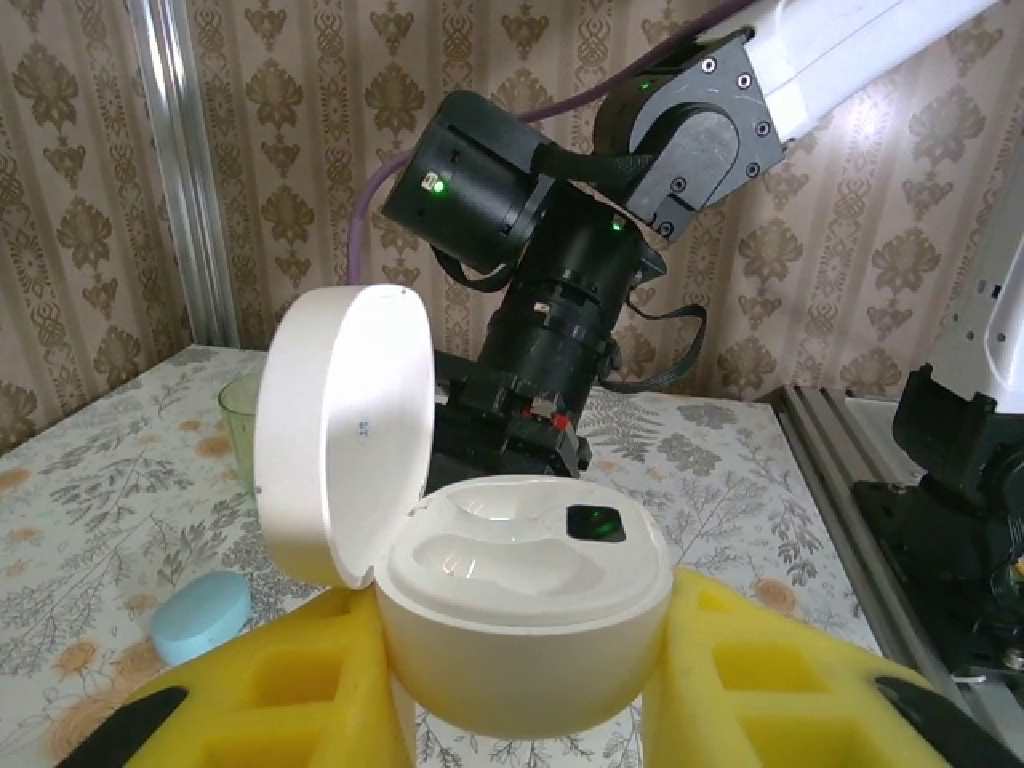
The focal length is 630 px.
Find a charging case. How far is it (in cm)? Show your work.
Location: (524, 624)
Endpoints: (269, 358), (631, 699)
Apparent size = √((631 - 269)² + (699 - 358)²) = 497 px
Real size ≈ 5.7 cm
Depth = focal length × real size / apparent size = 630 × 5.7 / 497 = 7.2 cm
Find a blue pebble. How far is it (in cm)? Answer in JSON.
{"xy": [204, 615], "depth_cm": 36.0}
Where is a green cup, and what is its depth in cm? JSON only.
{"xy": [240, 399], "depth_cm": 48.5}
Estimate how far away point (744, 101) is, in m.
0.264
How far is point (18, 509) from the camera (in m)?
0.478
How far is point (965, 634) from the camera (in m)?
0.393
